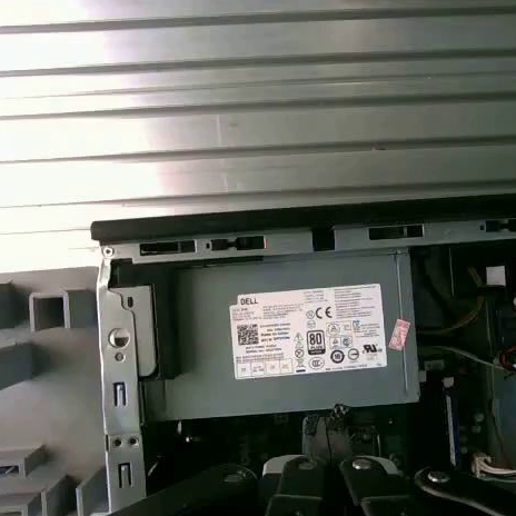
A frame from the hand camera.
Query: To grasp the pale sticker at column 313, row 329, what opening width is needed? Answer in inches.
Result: My estimate is 1.7 inches.
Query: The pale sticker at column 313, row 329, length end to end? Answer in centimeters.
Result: 7.7 centimeters.
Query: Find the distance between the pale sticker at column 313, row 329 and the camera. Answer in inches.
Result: Looks like 8.8 inches.
